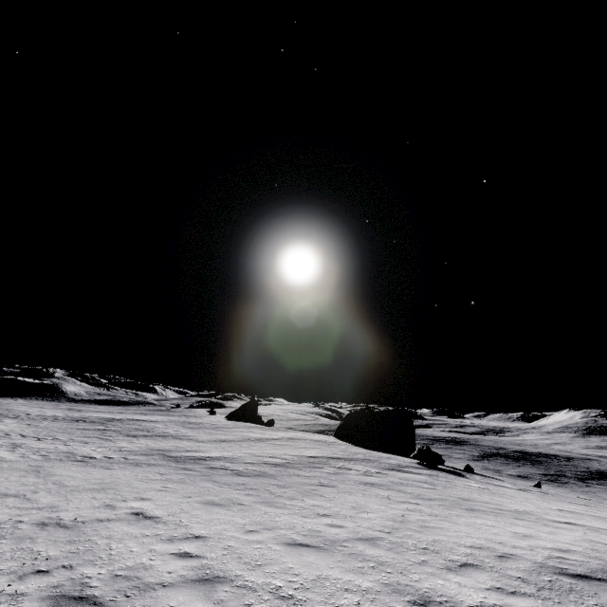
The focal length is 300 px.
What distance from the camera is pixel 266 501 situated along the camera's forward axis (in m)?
10.5

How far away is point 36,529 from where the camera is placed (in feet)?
22.3

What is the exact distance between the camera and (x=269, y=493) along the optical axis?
458 inches

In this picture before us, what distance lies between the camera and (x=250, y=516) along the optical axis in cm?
863

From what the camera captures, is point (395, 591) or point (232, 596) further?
point (395, 591)

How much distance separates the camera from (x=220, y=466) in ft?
55.8

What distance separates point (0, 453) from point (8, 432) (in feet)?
40.8

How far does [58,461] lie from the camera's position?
15828 mm

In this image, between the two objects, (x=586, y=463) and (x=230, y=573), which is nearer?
(x=230, y=573)

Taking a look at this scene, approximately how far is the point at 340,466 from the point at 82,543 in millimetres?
16158

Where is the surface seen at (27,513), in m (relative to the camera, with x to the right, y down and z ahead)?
(-7.16, 5.46, 7.88)

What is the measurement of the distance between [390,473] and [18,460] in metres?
20.1

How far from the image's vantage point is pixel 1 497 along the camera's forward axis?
9.25m

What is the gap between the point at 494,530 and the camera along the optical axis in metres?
9.02

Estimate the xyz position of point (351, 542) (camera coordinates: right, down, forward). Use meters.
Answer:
(1.13, 5.61, 7.14)

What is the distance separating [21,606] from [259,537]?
4.30m

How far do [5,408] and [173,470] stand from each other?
61520 millimetres

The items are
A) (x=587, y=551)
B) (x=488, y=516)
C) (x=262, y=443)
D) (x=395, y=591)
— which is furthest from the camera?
(x=262, y=443)

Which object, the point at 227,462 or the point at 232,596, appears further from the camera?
the point at 227,462

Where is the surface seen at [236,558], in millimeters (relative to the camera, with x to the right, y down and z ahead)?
(-1292, 4920, 5863)

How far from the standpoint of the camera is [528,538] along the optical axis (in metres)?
8.55

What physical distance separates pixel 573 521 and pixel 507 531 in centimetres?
488

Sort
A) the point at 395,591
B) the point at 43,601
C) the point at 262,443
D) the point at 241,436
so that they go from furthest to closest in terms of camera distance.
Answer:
the point at 241,436
the point at 262,443
the point at 395,591
the point at 43,601
